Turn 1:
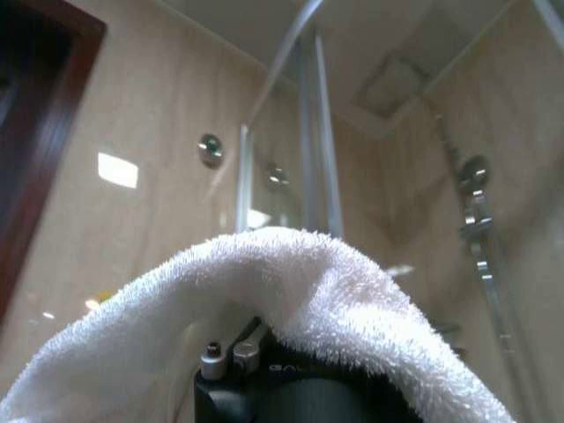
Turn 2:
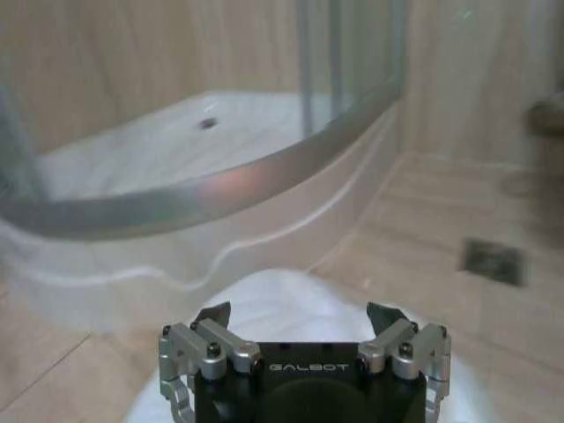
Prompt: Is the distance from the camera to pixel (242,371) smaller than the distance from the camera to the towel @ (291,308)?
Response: yes

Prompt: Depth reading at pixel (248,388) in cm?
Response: approximately 11.9 cm

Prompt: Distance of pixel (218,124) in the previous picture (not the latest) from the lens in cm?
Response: approximately 113.0 cm

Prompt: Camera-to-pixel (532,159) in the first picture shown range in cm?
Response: approximately 97.4 cm

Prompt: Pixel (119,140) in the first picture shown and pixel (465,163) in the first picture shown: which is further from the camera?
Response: pixel (465,163) in the first picture shown

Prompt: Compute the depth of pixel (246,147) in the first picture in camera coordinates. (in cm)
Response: approximately 112.7 cm

